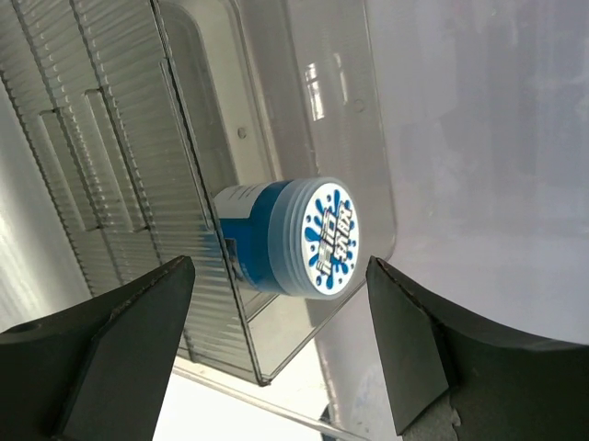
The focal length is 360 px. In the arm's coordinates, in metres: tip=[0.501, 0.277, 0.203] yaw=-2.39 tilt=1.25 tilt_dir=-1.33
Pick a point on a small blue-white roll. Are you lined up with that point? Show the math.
Small blue-white roll: at (317, 237)
Where the gripper would land if lowered straight down: (149, 262)
Offset right in the image ≈ 0.031 m
Offset up in the image ≈ 0.014 m
Image right, in the arm's axes = (cos(yaw), sin(yaw)) = (cos(-2.39), sin(-2.39)) = (-0.731, -0.683)
Image up, in the arm's axes = (-sin(yaw), cos(yaw)) = (0.683, -0.731)
Move = offset right · image right + offset up · image up = 0.031 · (-0.731, -0.683) + 0.014 · (0.683, -0.731) = (-0.013, -0.031) m
New position = tip + move = (0.501, 0.277) + (-0.013, -0.031) = (0.488, 0.246) m
Distance to move = √((-0.013)² + (-0.031)²) = 0.034 m
Lined up (within 0.02 m)? 0.034 ≥ 0.02, so no
